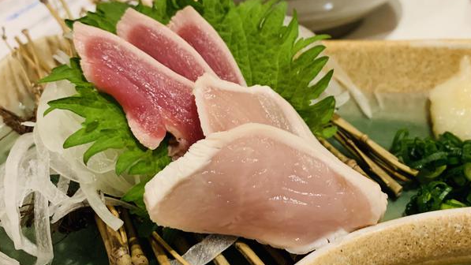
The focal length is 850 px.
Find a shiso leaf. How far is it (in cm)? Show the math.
Pixel: (248, 49)
Edges: (49, 108), (326, 37)
Apparent size = √((326 − 49)² + (108 − 37)²) = 286 px
Real size ≈ 8.7 cm
Depth = focal length × real size / apparent size = 850 × 8.7 / 286 = 25.9 cm
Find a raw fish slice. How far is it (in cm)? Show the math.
Pixel: (263, 189)
Edges: (149, 182), (386, 199)
Apparent size = √((386 − 149)² + (199 − 182)²) = 238 px
Real size ≈ 6.3 cm
Depth = focal length × real size / apparent size = 850 × 6.3 / 238 = 22.5 cm
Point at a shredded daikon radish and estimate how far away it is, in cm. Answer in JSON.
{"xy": [44, 200], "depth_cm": 23.3}
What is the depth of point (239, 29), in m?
0.265
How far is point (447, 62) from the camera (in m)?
0.275
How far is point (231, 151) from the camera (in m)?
0.219
